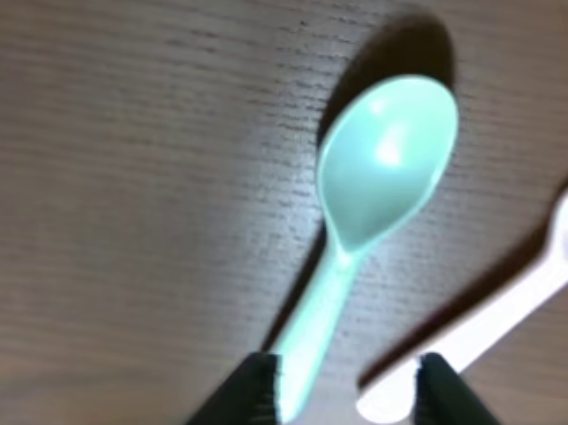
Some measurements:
Question: Tell me which way, left or right, the TCP should go for the green spoon.
Answer: right

Question: Work out how far the green spoon is from the camera's viewpoint.
Answer: 14.3 centimeters

Question: camera view, up or down, to get the fingers pointed at the green spoon
Answer: up

